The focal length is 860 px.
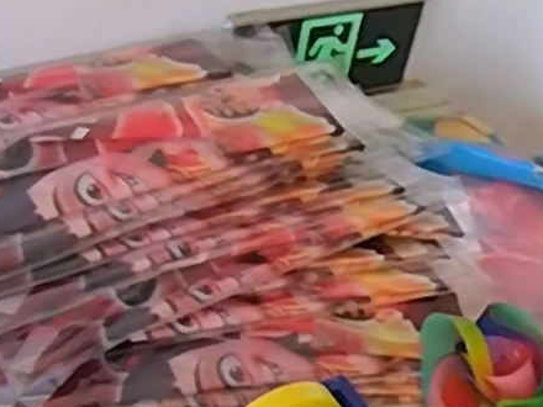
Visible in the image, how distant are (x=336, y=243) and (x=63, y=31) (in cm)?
44.8

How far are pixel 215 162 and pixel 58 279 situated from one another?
218mm

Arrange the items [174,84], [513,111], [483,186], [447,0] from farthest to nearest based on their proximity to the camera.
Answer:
[513,111] > [447,0] > [483,186] > [174,84]

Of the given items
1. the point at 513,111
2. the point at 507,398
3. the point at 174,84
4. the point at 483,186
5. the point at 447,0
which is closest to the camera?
the point at 507,398

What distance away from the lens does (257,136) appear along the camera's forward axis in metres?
0.952

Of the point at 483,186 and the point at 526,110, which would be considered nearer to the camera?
the point at 483,186

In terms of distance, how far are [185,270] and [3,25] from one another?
392mm

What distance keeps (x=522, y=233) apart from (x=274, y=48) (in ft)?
1.295

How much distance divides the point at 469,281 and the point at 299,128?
260 millimetres

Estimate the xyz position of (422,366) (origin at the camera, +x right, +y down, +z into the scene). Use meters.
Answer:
(0.158, 0.172, 0.906)

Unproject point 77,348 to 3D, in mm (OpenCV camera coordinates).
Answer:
(-180, 134, 778)

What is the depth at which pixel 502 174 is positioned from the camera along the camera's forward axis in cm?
118.2

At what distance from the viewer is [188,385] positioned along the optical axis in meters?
0.815

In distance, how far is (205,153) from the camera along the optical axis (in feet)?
3.039

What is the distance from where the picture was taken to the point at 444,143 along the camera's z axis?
1.188 metres

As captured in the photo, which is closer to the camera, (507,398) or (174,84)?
(507,398)

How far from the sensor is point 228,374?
0.830m

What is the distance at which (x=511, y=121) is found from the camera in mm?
1532

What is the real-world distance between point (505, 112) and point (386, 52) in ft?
1.093

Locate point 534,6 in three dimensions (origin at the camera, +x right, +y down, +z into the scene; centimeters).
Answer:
(42.1, -31.5, 144.3)

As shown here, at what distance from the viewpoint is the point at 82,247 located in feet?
2.769

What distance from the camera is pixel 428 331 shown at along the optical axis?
93.8 cm
